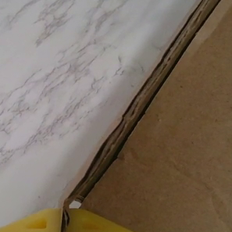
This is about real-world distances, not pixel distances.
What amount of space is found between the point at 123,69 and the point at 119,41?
0.047 metres

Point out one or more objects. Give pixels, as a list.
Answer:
- cardboard (219, 118)

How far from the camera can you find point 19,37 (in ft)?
1.523

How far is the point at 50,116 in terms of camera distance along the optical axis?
0.362m

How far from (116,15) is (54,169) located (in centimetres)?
22.4

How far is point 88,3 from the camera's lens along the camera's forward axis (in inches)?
17.77

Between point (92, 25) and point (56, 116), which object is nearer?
point (56, 116)

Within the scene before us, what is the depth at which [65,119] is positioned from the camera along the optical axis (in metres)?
0.352

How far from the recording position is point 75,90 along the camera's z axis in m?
0.371

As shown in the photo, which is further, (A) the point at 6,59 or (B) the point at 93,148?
(A) the point at 6,59

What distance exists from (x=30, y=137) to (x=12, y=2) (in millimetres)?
294

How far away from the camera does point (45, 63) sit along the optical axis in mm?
414

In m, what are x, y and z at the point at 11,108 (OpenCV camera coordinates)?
(-0.138, -0.011, 0.390)

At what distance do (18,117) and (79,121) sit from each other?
88 millimetres

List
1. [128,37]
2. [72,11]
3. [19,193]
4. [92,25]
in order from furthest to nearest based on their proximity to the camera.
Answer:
[72,11]
[92,25]
[128,37]
[19,193]

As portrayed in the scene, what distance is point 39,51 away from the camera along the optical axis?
0.432 meters

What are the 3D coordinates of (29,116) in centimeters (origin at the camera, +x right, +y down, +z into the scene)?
(-10.8, 0.1, 37.2)

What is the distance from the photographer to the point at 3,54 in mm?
456
